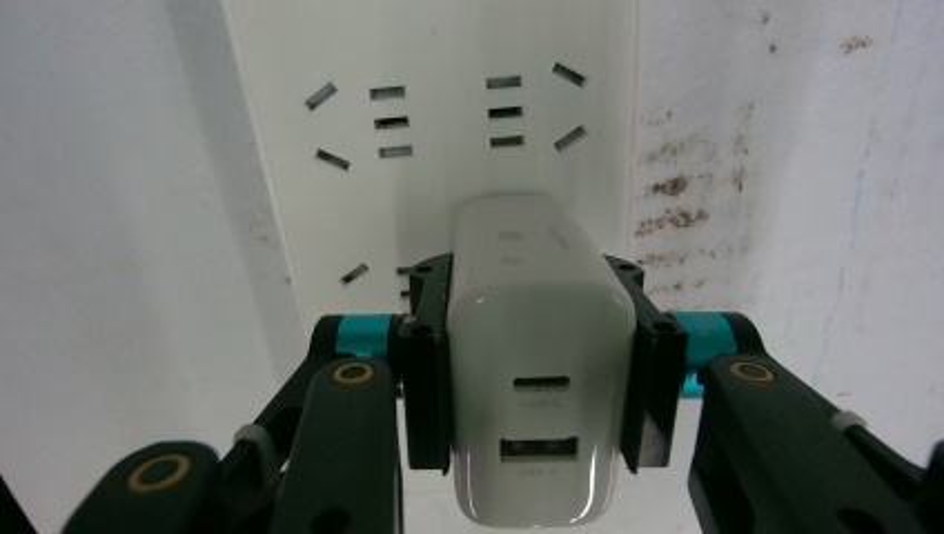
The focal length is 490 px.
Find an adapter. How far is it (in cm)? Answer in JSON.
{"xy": [542, 314], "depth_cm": 7.2}
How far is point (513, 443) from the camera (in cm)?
8.0
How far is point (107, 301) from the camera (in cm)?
15.1
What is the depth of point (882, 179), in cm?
14.9
